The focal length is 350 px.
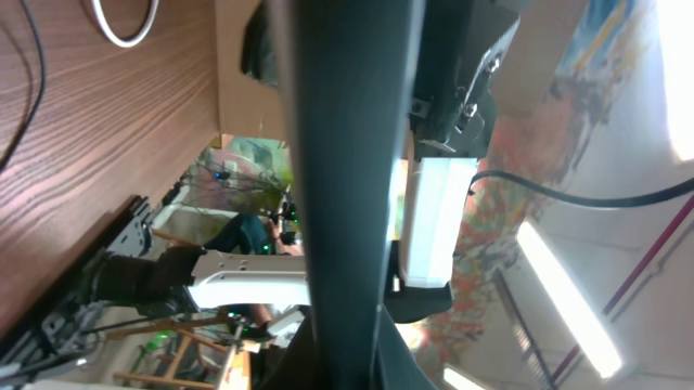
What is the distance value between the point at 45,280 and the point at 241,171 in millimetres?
2102

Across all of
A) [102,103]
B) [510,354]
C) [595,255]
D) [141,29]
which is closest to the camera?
[102,103]

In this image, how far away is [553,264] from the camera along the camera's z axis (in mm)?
2318

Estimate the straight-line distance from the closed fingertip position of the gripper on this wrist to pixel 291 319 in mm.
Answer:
1584

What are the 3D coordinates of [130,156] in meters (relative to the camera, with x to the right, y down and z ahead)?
(-0.337, -0.061, 0.540)

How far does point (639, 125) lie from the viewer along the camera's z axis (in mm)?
2230

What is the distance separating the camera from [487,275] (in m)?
3.012

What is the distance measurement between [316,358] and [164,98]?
0.660 metres

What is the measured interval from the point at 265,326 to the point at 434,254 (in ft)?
4.663

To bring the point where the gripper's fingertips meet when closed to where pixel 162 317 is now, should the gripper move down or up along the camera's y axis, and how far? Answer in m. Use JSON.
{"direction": "down", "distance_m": 0.124}

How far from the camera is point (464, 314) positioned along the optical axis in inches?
126.09

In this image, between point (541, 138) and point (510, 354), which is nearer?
point (541, 138)

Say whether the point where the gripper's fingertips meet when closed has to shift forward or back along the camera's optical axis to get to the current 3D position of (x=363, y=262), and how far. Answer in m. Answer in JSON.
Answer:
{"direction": "back", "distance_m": 0.037}

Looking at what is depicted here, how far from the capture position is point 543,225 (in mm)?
2892

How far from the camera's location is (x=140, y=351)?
222.3 centimetres

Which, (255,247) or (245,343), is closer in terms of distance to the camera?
(245,343)

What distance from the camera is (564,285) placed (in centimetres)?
221.0

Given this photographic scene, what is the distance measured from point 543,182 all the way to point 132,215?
2679mm

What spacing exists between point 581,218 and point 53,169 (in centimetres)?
301.4

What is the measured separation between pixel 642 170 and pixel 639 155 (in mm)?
101

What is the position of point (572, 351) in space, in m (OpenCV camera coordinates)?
(1.632, 1.135, 2.531)

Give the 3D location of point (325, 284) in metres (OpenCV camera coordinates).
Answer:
(-0.004, 0.015, 0.060)

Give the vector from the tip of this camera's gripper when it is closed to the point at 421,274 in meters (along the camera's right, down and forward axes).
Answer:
(0.081, 0.052, 0.288)

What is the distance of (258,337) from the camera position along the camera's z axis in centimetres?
156.4

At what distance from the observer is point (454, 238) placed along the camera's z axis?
1.164 ft

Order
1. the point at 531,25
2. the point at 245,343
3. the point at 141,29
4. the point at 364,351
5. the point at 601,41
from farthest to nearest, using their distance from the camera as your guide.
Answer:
the point at 601,41, the point at 245,343, the point at 531,25, the point at 141,29, the point at 364,351
